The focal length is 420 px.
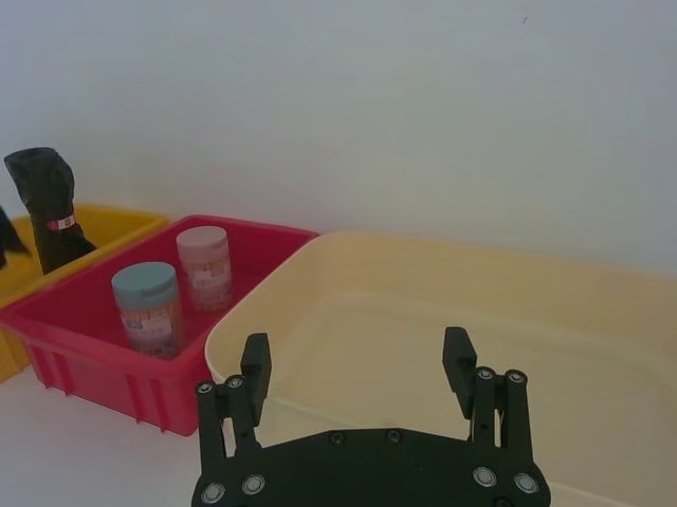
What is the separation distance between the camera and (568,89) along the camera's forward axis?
345mm

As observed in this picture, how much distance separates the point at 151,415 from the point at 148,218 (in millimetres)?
275

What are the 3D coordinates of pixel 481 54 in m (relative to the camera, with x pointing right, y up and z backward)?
(0.122, 0.172, -0.355)

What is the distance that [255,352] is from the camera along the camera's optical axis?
6.43 inches

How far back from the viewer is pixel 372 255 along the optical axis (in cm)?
44.7

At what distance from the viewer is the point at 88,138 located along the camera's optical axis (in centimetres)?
52.0

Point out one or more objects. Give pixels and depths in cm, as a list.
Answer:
- cream bin (592, 350): 37.7 cm

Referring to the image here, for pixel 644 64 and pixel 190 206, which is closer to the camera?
pixel 644 64

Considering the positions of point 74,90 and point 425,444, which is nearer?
point 425,444

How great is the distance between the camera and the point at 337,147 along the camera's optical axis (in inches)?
17.29

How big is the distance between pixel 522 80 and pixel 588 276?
0.620 ft

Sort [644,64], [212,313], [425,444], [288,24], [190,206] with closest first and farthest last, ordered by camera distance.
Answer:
[425,444], [644,64], [288,24], [212,313], [190,206]

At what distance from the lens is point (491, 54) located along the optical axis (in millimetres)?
353

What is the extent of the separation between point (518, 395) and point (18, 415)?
367mm

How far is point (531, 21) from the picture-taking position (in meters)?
0.33

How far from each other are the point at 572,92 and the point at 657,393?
0.839ft

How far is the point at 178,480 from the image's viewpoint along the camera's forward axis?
27.8 cm

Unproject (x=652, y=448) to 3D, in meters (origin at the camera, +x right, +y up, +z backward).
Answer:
(0.222, -0.139, -0.294)
